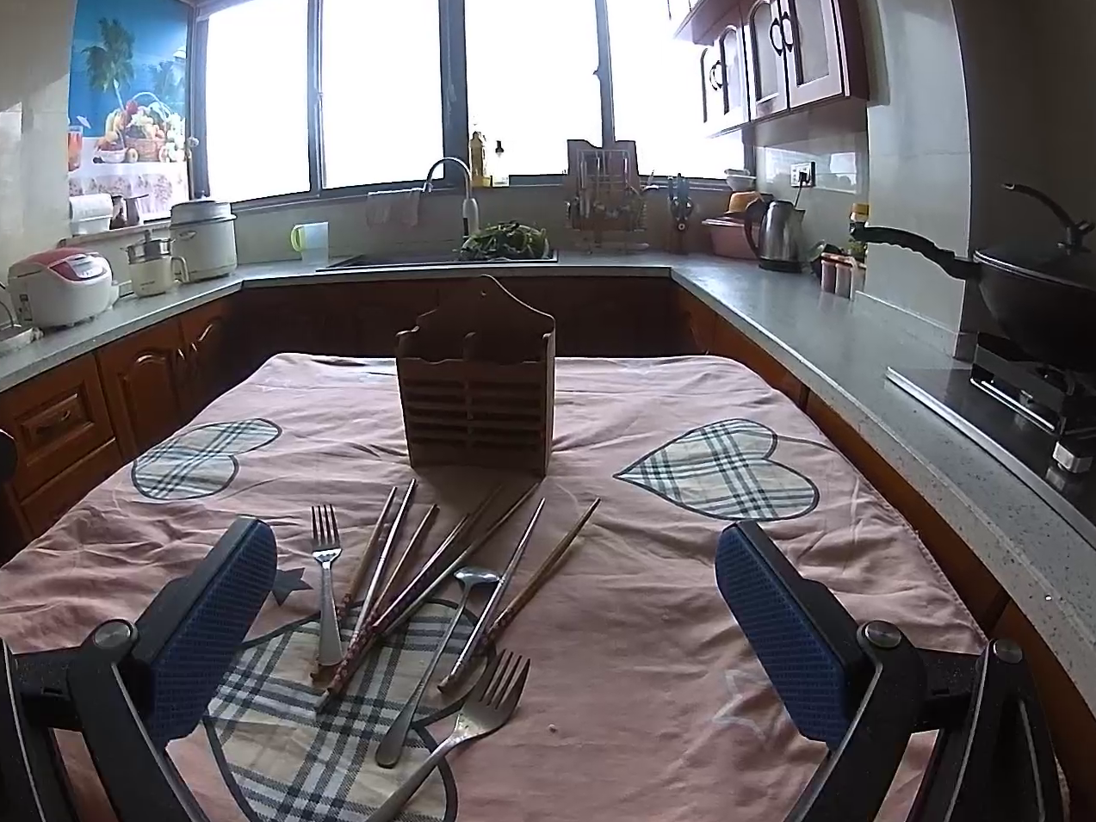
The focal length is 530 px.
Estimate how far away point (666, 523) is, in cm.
41.2
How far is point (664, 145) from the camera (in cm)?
206.5
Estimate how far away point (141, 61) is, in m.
1.697
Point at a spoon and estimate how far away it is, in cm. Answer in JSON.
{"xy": [473, 576], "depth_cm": 36.2}
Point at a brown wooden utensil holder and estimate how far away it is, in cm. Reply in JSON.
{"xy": [473, 366], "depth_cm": 48.7}
